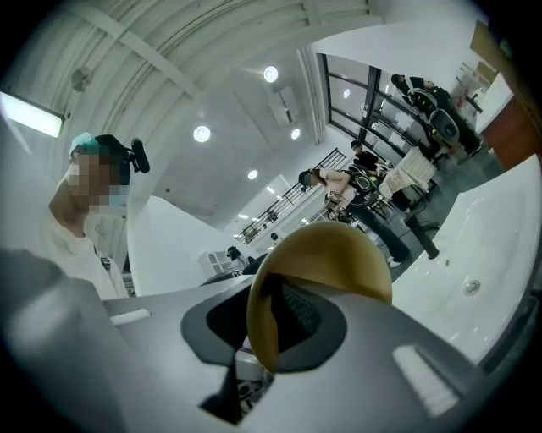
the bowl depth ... 0.13m
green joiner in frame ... no
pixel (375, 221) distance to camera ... 1.09m
